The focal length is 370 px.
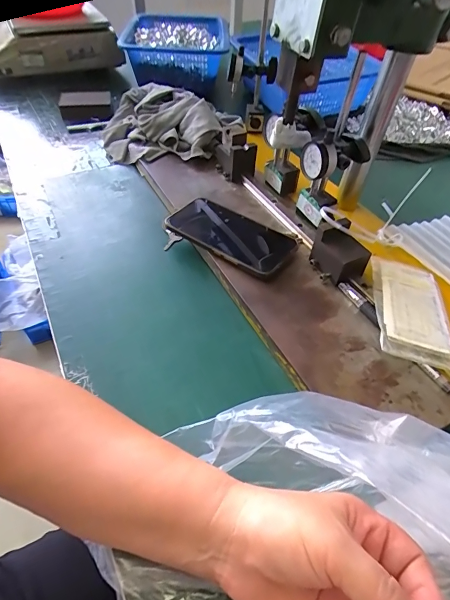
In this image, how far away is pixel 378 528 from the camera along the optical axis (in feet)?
0.72

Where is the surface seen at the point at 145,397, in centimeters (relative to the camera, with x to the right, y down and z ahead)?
(-7.4, 9.1, 34.1)

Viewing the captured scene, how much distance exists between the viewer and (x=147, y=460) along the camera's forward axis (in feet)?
0.77

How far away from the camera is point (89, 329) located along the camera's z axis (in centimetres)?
39.5

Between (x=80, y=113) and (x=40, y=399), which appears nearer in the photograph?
(x=40, y=399)

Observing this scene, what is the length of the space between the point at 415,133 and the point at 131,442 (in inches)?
29.92

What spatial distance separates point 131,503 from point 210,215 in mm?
377

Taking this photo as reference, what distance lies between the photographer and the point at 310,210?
48.2 centimetres

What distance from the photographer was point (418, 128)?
0.72 metres

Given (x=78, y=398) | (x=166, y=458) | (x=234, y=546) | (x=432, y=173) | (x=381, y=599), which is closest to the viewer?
(x=381, y=599)

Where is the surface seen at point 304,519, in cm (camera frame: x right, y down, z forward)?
(4.4, 12.2, 20.4)

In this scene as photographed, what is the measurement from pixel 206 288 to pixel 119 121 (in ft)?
1.44

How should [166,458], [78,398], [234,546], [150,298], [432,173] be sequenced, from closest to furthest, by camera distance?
1. [234,546]
2. [166,458]
3. [78,398]
4. [150,298]
5. [432,173]

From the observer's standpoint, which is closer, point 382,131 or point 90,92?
point 382,131

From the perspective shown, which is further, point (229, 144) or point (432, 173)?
point (432, 173)

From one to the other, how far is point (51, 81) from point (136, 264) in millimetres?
708

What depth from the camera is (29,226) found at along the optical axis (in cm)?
50.9

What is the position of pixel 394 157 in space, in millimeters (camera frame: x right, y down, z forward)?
(304, -255, 657)

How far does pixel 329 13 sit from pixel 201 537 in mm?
396

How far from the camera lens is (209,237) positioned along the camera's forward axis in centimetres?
54.4

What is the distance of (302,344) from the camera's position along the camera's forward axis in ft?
1.18

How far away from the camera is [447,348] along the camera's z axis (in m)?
0.34

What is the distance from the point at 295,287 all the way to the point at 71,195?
37.4 centimetres
